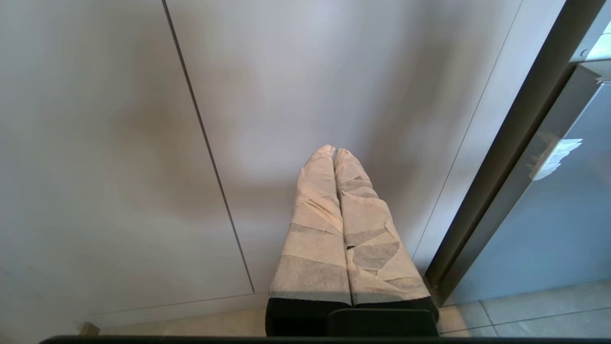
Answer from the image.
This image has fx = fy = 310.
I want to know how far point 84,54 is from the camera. Close to 37.7 cm.
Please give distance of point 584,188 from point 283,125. It comes to 59.5 cm.
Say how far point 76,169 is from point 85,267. I get 30.2 cm.
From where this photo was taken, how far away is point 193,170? I'd say 52.9 cm.
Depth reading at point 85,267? The camera is 67.7 cm from point 85,267.
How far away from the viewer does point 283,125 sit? It's about 49.4 cm away.
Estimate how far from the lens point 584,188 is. That's 59.7 cm.
